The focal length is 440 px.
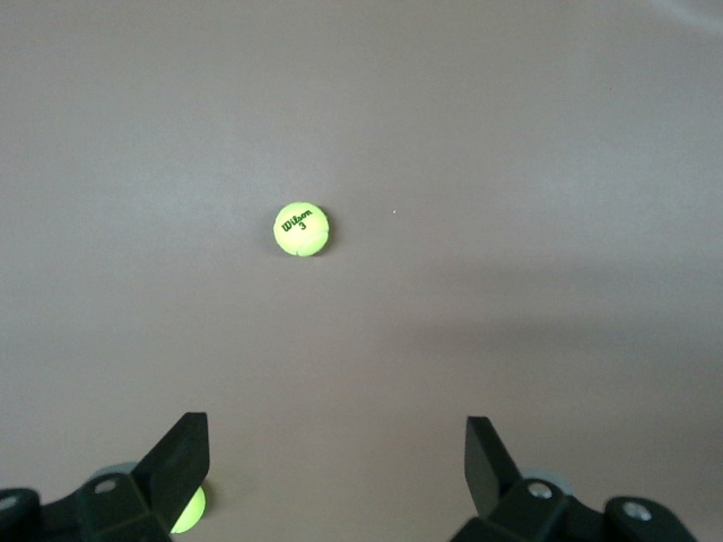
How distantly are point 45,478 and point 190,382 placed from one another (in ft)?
0.860

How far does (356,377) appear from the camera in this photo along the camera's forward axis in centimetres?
61.0

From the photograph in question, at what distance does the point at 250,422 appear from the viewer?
0.619 meters

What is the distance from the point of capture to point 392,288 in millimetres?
597

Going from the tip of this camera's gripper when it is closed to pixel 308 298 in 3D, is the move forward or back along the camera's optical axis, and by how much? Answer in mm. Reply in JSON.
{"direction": "forward", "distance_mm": 435}

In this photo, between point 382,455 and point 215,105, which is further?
point 382,455

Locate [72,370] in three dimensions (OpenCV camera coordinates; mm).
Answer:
(-414, 135, 614)

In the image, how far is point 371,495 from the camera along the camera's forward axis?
0.628 meters

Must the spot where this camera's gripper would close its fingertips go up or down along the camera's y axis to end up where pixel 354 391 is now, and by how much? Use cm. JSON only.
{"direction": "down", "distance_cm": 9.9}

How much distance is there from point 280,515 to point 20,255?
0.516 m

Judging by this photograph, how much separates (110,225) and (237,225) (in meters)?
0.176

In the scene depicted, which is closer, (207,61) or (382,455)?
(207,61)

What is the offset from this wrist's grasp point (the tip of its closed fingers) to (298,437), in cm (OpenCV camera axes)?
(-8.4, 16.7, 45.6)

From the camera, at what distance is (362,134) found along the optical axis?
57.6 cm

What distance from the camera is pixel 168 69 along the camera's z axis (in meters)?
0.570

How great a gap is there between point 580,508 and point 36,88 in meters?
0.740

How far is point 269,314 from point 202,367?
12.2cm

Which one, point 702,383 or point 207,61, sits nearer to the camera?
point 207,61

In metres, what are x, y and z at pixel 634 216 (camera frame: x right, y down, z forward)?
(0.361, -0.080, 0.583)

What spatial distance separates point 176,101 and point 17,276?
32.9cm

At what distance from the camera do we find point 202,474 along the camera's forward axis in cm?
14.9

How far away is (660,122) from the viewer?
570 millimetres

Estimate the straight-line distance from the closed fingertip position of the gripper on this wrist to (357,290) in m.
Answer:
0.435

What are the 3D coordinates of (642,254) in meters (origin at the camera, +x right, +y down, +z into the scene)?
(0.375, -0.029, 0.588)

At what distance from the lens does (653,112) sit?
0.569 m
